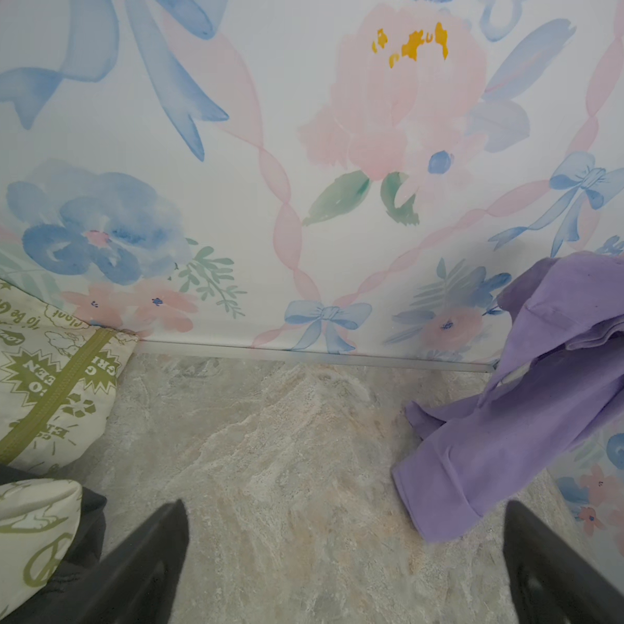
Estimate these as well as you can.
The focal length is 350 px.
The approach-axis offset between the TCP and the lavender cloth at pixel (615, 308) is 0.209 m.
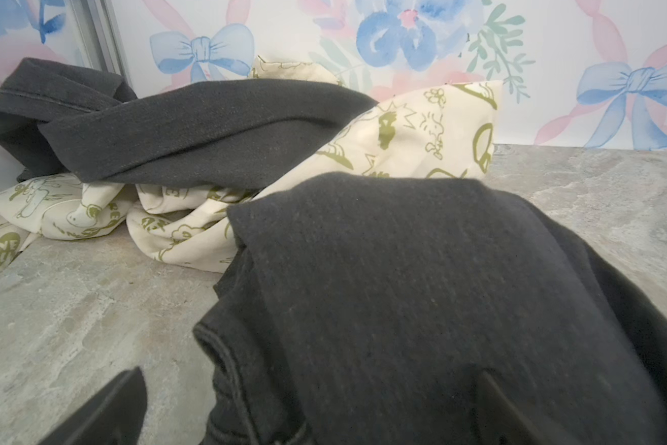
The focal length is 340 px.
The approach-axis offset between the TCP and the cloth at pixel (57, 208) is 0.175 m.
